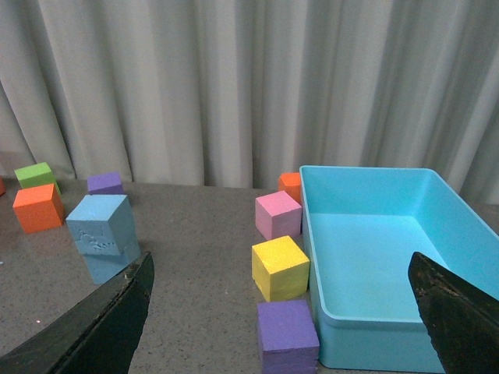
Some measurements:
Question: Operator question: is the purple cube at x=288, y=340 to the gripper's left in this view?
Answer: no

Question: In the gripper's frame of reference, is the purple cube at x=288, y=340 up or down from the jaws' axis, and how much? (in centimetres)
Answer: 22.2 cm down

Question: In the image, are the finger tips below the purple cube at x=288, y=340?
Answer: no

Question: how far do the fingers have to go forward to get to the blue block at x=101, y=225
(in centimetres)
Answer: 24.0 cm

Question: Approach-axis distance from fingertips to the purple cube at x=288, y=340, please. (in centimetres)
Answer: 12.1 cm

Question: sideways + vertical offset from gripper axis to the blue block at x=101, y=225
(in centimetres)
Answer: 19.7 cm to the left; 16.4 cm down

